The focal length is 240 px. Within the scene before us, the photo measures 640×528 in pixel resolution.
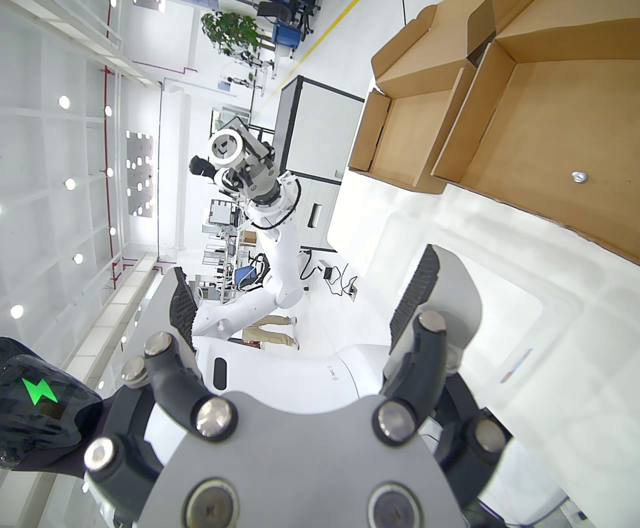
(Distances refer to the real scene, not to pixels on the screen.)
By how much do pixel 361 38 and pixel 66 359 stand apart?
6.551m

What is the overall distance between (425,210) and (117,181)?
20.602 feet

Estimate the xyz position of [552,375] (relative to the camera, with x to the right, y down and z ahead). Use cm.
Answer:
(31.4, 15.0, 27.6)

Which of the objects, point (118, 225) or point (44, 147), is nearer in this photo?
point (44, 147)

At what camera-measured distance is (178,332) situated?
0.082 meters

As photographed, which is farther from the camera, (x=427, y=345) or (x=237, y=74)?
(x=237, y=74)

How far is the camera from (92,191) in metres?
4.462

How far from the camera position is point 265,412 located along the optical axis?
0.060 m

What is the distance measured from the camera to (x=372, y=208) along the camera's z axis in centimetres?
69.9

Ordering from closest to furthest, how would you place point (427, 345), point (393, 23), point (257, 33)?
point (427, 345)
point (393, 23)
point (257, 33)

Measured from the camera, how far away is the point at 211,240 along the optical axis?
512.1cm

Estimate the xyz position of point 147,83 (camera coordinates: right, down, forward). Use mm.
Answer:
(-3090, -3378, 4452)

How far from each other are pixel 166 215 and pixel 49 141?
7.880 ft

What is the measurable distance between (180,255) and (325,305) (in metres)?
4.376

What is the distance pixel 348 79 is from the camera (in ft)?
7.898

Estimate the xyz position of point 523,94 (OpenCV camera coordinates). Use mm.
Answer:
(333, -250, 331)

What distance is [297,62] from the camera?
4.092 metres

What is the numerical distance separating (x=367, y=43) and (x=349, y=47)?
1.370 feet

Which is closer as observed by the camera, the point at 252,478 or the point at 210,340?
the point at 252,478

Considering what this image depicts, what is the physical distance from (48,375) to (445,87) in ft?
2.929

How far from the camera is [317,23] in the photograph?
137.02 inches

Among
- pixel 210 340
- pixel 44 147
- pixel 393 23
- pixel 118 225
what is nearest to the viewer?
pixel 210 340

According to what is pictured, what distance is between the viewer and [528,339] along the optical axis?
1.008 ft
